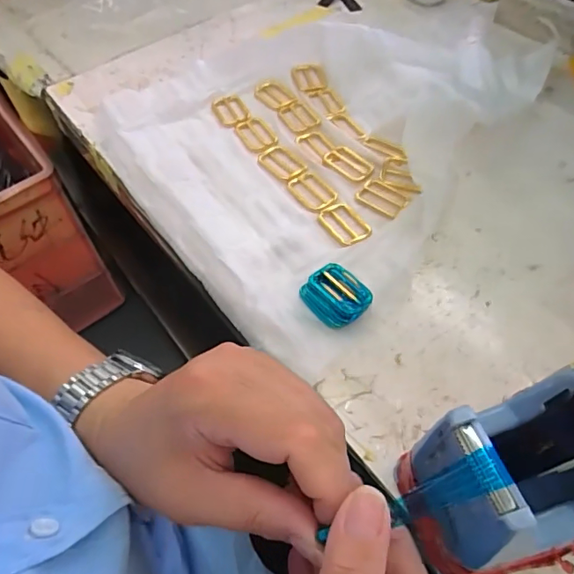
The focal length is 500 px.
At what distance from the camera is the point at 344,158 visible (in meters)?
0.470

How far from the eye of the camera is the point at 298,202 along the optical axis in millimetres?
444

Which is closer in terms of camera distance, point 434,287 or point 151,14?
point 434,287

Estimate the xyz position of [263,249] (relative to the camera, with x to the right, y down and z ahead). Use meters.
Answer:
(-0.019, -0.030, 0.409)

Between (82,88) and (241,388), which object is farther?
(82,88)

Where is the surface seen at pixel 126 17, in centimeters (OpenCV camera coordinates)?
(-19.5, -32.7, 61.7)

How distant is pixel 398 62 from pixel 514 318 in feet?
1.006

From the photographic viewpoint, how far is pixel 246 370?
0.232 m

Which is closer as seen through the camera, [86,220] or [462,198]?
[462,198]

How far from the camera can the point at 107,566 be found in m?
0.216

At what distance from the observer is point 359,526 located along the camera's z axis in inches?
7.43

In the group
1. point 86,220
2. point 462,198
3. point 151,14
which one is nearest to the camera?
point 462,198

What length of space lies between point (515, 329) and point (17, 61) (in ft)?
2.021

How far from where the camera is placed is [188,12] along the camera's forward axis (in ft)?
2.085

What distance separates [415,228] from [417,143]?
0.290 feet

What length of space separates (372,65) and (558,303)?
1.036ft

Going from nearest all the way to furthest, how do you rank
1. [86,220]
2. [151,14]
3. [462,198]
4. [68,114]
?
[462,198] < [68,114] < [151,14] < [86,220]

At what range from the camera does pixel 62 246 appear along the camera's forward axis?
3.721 feet

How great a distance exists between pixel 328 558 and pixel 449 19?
63.4 cm

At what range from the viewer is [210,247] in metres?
0.398

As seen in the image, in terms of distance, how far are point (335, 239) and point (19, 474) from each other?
0.277m

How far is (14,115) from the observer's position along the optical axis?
3.392 ft

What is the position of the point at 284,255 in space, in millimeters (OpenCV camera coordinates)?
(-2, -25, 405)
